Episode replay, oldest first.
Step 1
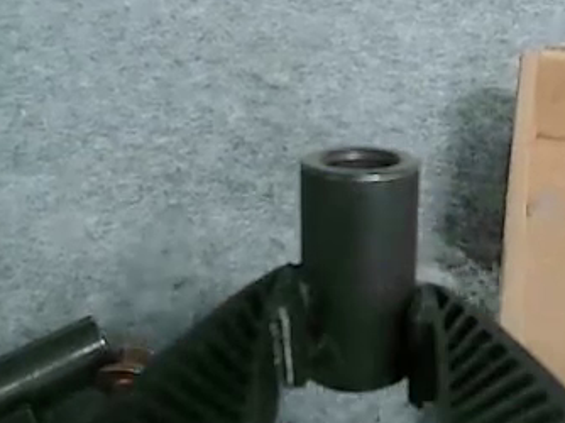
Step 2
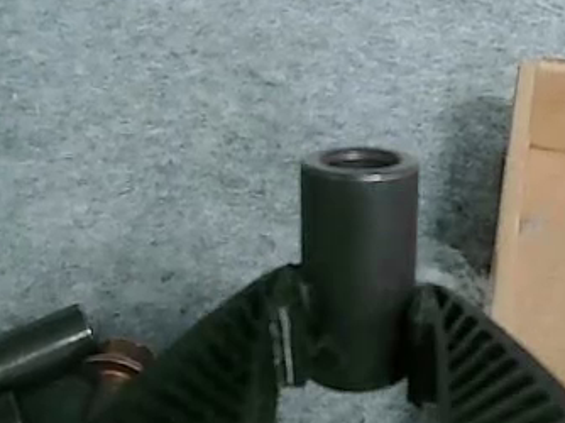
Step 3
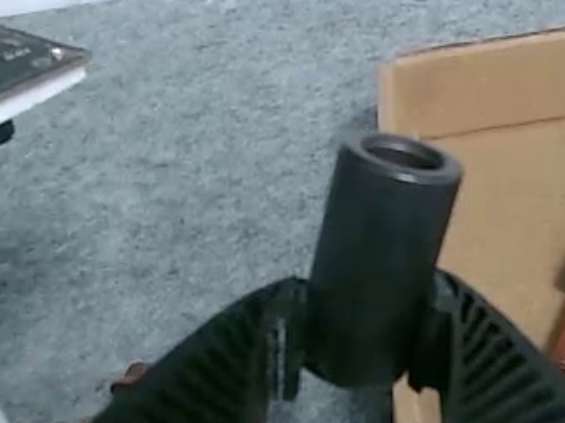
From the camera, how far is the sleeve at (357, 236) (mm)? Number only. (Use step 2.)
118
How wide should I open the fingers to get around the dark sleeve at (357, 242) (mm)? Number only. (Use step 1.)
19
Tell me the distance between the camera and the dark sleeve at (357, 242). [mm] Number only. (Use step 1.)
119
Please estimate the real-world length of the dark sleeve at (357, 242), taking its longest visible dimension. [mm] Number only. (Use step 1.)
40
